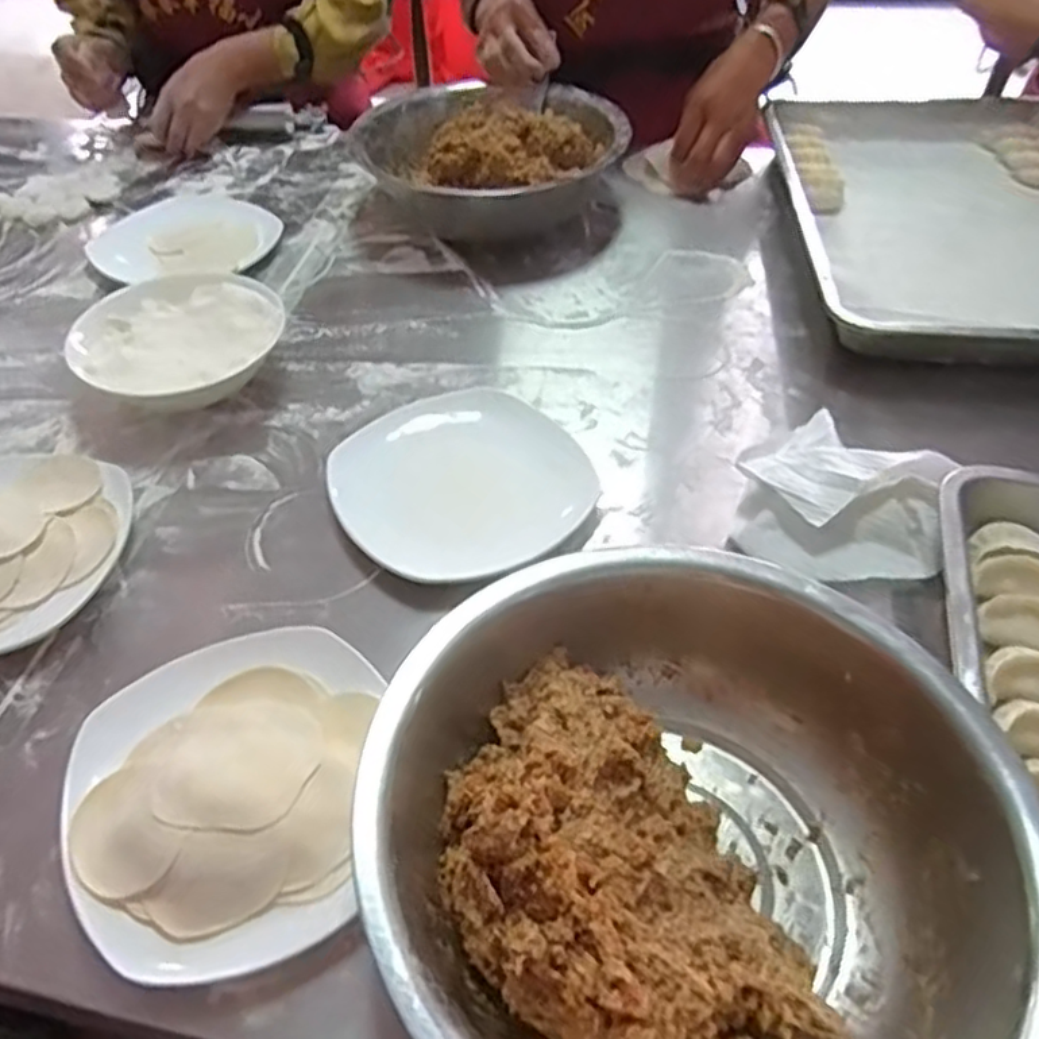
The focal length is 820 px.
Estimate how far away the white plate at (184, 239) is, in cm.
85.9
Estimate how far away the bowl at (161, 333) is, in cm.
69.0
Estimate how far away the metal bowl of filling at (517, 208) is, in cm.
87.2
